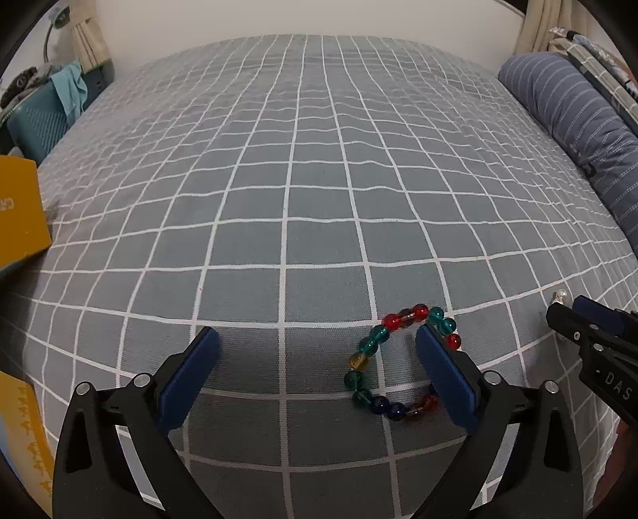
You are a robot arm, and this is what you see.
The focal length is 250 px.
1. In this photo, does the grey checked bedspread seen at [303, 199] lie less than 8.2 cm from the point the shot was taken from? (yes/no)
no
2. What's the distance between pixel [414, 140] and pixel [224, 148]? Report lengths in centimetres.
21.5
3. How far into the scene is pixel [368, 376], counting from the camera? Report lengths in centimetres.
10.8
